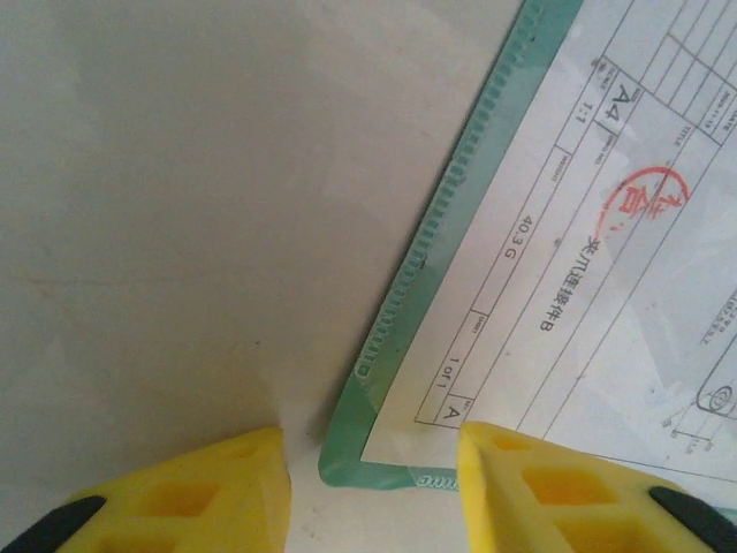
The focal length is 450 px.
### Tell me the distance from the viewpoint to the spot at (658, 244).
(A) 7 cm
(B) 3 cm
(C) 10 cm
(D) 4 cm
(C)

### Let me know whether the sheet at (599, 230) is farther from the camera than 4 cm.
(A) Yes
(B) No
(A)

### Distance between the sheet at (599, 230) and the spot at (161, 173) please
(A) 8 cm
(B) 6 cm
(A)

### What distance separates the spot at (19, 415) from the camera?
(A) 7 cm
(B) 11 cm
(A)

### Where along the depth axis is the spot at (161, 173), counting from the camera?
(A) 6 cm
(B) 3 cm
(A)

